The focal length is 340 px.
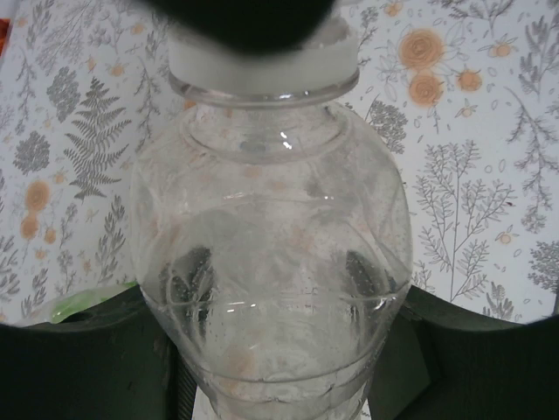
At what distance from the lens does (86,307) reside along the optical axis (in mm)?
269

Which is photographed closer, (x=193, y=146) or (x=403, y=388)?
(x=403, y=388)

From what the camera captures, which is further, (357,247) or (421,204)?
(357,247)

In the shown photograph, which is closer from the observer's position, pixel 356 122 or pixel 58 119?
pixel 356 122

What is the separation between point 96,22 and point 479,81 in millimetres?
462

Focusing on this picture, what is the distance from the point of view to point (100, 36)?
17.36 inches

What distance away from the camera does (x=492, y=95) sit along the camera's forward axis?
30.7 centimetres

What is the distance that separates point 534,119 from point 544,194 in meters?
0.07

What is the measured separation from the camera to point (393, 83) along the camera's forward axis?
1.091 ft

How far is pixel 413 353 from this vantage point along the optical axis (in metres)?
0.07

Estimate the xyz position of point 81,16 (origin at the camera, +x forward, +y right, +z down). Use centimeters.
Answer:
(45.4, -26.1, -26.0)

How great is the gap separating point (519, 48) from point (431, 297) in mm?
328

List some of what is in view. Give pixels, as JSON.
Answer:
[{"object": "clear bottle", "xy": [272, 263]}]

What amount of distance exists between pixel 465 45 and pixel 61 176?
481 millimetres

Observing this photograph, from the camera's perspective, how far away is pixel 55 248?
1.396 feet

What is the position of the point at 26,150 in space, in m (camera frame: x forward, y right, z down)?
(0.456, -0.336, -0.082)

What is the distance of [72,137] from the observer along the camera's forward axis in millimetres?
436

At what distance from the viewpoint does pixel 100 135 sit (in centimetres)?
42.4
